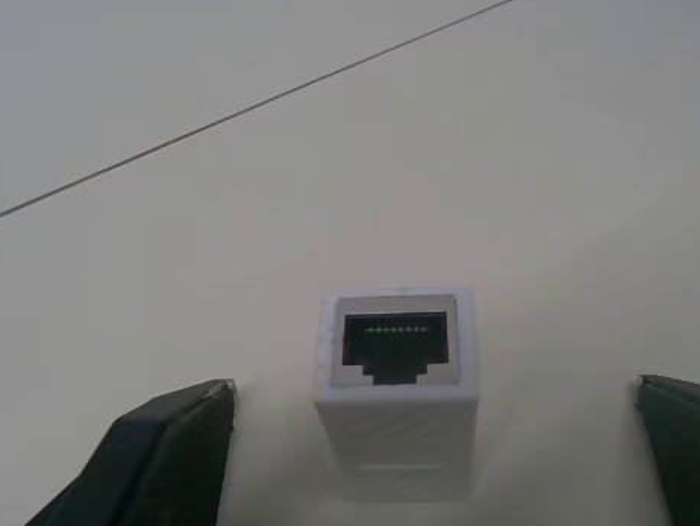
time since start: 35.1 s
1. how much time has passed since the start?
35.1 seconds
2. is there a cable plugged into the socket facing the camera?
no, it's empty
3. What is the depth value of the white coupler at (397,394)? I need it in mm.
approx. 77 mm
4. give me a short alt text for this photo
white ethernet-style coupler between dark gripper fingers on a pale surface.
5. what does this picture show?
a small white block with a network-style socket in its end sits on a plain pale surface between two dark gripper fingers.
